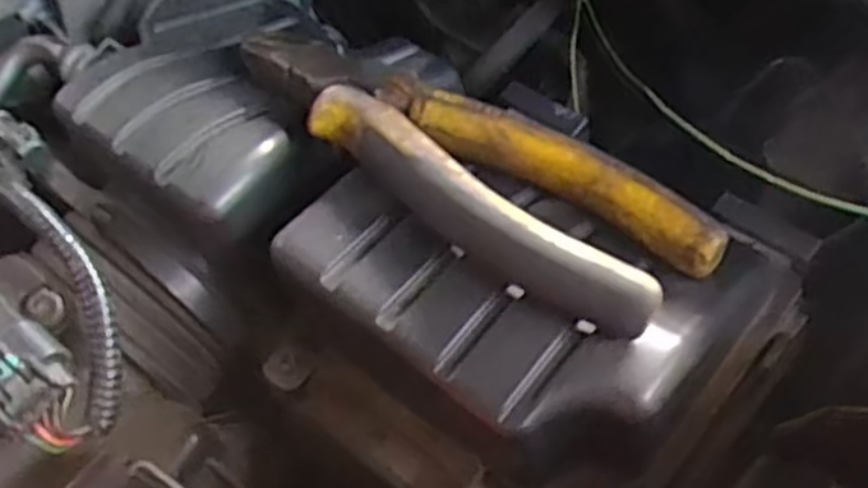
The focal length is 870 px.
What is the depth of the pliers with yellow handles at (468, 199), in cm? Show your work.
Endpoints: (260, 37), (703, 276)
True size: about 14.2 cm
Size in the image = sqrt((703 - 260)^2 + (276 - 37)^2) = 503 px
Depth = focal length * true size / size in the image = 870 * 14.2 / 503 = 24.6 cm
